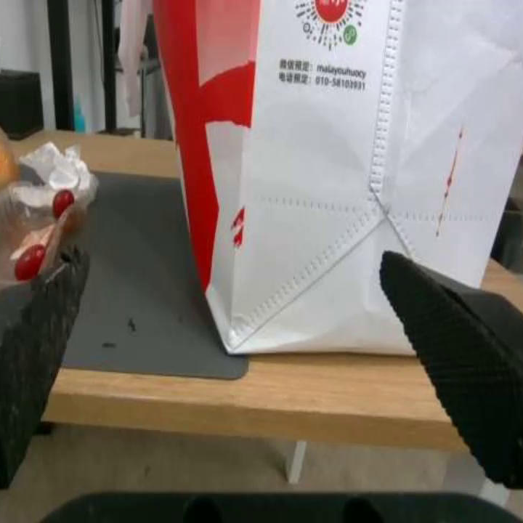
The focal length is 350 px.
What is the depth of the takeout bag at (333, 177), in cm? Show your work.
True span ~ 25.1 cm
Opposite edges: (181, 177), (513, 177)
Apparent span = 513 - 181 = 332 px
Distance from the camera = focal length * true span / apparent span = 350 * 25.1 / 332 = 26.5 cm
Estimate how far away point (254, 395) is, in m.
0.260
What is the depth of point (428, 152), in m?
0.248
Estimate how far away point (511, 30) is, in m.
0.231
